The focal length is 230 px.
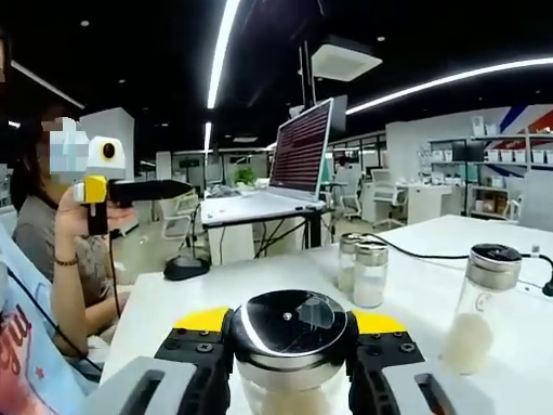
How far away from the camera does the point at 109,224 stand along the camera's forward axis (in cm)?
26.0

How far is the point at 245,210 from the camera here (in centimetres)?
49.4

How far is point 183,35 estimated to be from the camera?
6.496 feet

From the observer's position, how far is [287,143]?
0.699 metres

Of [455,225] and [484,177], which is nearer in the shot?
[455,225]

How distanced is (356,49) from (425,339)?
119.93 inches

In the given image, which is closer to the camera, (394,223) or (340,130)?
(340,130)

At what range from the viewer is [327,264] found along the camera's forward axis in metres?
0.460

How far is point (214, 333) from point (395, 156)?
18.120 ft

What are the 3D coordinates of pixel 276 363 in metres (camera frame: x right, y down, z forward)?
(-0.001, 0.058, 0.071)

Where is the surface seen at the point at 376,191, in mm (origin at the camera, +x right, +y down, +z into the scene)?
(1668, -277, 3580)

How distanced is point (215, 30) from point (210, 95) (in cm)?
183.0

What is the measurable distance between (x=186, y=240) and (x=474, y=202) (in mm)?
5159

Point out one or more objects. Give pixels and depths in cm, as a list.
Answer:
- upright seasoning bottle [289,372]: 7.1 cm

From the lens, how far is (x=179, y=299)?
0.332 meters

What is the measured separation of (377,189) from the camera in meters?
3.567

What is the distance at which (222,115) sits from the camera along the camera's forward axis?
15.821 ft

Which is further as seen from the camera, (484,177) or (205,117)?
(205,117)
